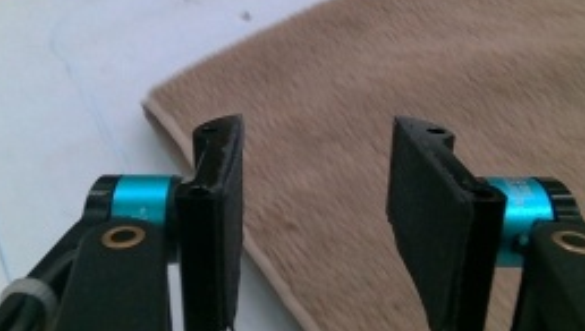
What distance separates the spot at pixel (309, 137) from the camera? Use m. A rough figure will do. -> Depth: 0.21 m.
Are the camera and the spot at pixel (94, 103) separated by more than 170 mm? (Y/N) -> Y
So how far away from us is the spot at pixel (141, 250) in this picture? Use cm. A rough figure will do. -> That's 7 cm.
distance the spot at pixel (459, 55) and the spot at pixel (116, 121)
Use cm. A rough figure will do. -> Looks like 16 cm.
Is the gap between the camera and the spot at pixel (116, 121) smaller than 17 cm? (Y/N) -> N
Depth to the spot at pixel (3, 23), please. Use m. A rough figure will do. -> Roughly 0.25 m.
